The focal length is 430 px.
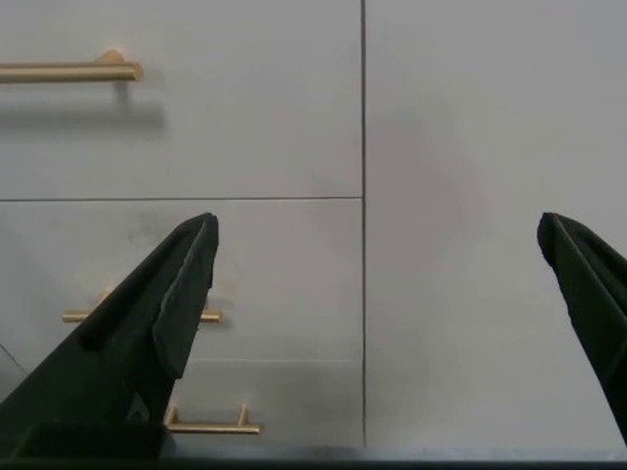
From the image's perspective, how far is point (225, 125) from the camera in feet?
0.913

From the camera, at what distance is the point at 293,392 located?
1.709ft

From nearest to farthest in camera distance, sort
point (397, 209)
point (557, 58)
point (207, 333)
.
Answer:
point (557, 58), point (397, 209), point (207, 333)

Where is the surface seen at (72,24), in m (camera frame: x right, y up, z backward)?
(-0.131, 0.115, -0.241)

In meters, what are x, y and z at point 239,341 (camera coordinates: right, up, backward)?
(-0.076, -0.111, -0.448)

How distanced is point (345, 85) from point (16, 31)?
18.4 cm

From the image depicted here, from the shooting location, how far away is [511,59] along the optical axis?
0.775 ft

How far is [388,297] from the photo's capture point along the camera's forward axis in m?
0.389

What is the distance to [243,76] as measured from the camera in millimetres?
255

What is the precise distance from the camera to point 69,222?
1.129 ft

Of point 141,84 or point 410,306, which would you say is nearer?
point 141,84

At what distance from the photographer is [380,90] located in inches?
10.02

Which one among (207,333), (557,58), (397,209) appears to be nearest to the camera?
(557,58)

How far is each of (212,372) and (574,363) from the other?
41.7 cm

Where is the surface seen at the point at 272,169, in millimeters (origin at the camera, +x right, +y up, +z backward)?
(-28, 46, -299)

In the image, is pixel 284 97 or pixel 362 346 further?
pixel 362 346

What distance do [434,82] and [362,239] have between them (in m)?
0.136

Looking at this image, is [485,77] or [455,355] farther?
[455,355]

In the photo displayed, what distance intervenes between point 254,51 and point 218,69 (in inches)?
0.96

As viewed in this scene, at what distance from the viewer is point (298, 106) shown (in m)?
0.266

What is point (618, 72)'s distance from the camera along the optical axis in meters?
0.236

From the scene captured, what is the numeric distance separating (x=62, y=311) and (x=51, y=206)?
0.140 meters

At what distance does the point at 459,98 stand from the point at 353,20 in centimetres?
8.0
